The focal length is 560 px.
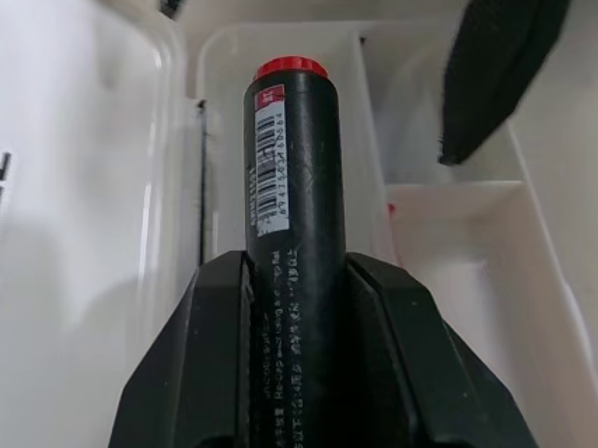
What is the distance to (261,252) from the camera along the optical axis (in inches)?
3.59

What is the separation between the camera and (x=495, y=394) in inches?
2.52

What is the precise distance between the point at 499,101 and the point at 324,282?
0.078 meters

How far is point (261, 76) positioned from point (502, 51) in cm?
6.7

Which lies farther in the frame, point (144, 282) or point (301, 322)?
point (144, 282)

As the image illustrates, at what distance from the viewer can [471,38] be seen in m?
0.150

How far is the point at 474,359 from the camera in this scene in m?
0.069

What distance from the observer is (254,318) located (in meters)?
0.084

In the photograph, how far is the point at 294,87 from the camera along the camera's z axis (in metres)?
0.103

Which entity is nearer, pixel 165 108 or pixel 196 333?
pixel 196 333

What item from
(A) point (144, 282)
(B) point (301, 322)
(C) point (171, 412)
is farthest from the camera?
(A) point (144, 282)

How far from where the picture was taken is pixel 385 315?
0.240 ft

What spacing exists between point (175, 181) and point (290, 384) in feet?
0.350

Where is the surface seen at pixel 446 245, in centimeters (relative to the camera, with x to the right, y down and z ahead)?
(5.1, 0.8, 19.8)

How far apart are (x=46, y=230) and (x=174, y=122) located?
64mm

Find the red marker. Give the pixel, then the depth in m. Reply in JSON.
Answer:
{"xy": [293, 161], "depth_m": 0.098}

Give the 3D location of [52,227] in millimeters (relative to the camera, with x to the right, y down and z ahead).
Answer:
(-62, 1, 134)

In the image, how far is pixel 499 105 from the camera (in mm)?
139
